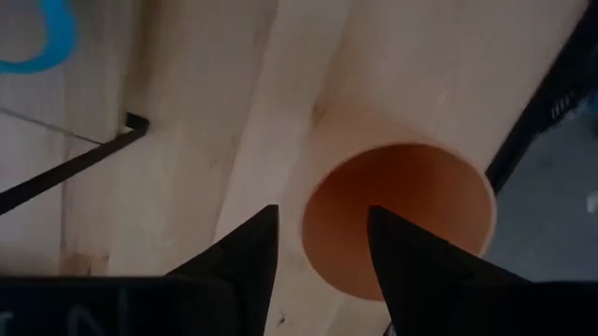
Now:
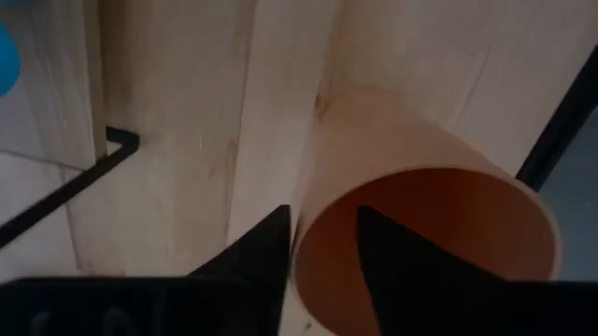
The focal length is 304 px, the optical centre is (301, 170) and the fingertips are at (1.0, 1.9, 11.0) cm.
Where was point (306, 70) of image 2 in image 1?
[309, 79]
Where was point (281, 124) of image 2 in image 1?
[281, 125]
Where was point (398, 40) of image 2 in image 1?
[387, 62]
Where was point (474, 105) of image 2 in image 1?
[443, 122]
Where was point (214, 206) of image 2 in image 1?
[209, 196]
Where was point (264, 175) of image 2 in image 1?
[260, 170]
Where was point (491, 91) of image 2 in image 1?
[458, 112]
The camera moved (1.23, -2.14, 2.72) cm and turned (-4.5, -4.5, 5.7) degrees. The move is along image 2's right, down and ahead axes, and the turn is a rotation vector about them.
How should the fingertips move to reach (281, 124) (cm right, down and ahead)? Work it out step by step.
Match in image 1: (281, 125)
Lens distortion: small
Without the rotation = (281, 125) rotated by (4.5, 4.5, -5.7) degrees = (299, 102)
Disparity in y = 102 - 124 = -22 px
Pixels from centre = 102 - 170 = -68 px
Depth = (focal length · move down - pixels from centre · move ahead) / disparity = (304 · (-2.14) - (-68) · 2.72) / (-22) = (-650.56 - (-184.96)) / (-22) = -465.6 / (-22) = 21.2 cm
Right of the camera = (x - centre x) · depth / focal length = (281 - 301) · 21.2 / 304 = -1.4 cm
Down from the camera = (y - centre y) · depth / focal length = (124 - 170) · 21.2 / 304 = -3.2 cm
Offset = (right, down, depth) - fingertips = (-1.4, -3.2, 21.2) - (1.0, 1.9, 11.0) = (-2.4, -5.1, 10.2) cm
Between the fingers? no
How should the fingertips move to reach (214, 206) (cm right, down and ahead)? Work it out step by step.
Match in image 1: (209, 196)
Lens distortion: small
Without the rotation = (209, 196) rotated by (4.5, 4.5, -5.7) degrees = (237, 179)
Disparity in y = 179 - 206 = -27 px
Pixels from centre = 179 - 170 = 9 px
Depth = (focal length · move down - pixels from centre · move ahead) / disparity = (304 · (-2.14) - 9 · 2.72) / (-27) = (-650.56 - 24.48) / (-27) = -675.04 / (-27) = 25.0 cm
Right of the camera = (x - centre x) · depth / focal length = (214 - 301) · 25.0 / 304 = -7.2 cm
Down from the camera = (y - centre y) · depth / focal length = (206 - 170) · 25.0 / 304 = 3.0 cm
Offset = (right, down, depth) - fingertips = (-7.2, 3.0, 25.0) - (1.0, 1.9, 11.0) = (-8.2, 1.1, 14.0) cm
Between the fingers? no
